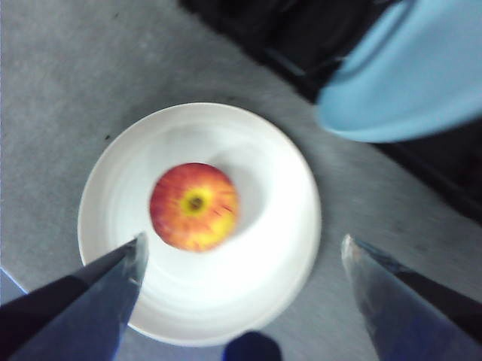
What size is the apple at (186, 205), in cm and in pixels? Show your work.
True size: about 6.3 cm
Opposite edges: (150, 200), (237, 213)
Size in pixels = sqrt((237 - 150)^2 + (213 - 200)^2) = 88 px
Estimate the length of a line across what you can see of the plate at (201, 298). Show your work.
True size: about 20.2 cm
Opposite edges: (131, 126), (274, 318)
Size in pixels = sqrt((274 - 131)^2 + (318 - 126)^2) = 239 px
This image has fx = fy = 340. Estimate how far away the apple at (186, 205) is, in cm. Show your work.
Depth = focal length * true size / size in pixels = 340 * 6.3 / 88 = 24.3 cm
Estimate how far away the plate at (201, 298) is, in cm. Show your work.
Depth = focal length * true size / size in pixels = 340 * 20.2 / 239 = 28.7 cm
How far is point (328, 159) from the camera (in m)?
0.31
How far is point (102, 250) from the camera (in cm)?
28.9
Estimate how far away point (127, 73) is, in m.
0.33
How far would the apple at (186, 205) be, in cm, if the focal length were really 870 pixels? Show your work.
Depth = focal length * true size / size in pixels = 870 * 6.3 / 88 = 62.3 cm
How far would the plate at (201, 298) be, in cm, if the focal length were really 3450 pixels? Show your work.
Depth = focal length * true size / size in pixels = 3450 * 20.2 / 239 = 291.6 cm
